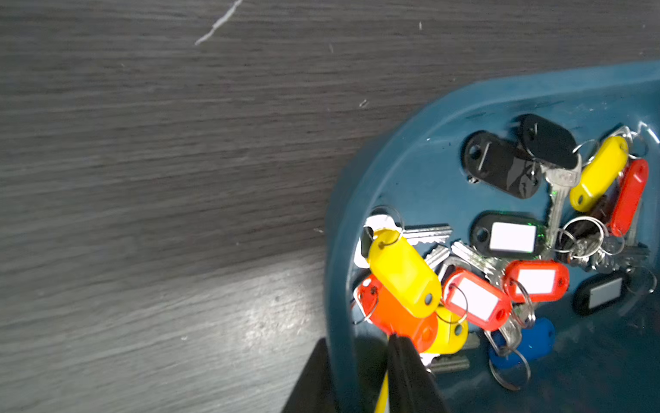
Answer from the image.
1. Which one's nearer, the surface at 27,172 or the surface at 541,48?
the surface at 27,172
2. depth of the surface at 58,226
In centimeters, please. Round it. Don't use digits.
eleven centimetres
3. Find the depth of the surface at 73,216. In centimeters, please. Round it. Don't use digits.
eleven centimetres
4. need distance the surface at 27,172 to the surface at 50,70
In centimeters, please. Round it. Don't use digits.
three centimetres
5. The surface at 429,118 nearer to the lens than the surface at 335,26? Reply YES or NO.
YES
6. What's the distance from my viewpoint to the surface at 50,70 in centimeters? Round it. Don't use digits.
ten centimetres
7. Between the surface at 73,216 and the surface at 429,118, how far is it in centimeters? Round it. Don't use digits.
twelve centimetres
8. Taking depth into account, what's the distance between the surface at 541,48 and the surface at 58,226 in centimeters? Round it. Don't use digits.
twenty-two centimetres
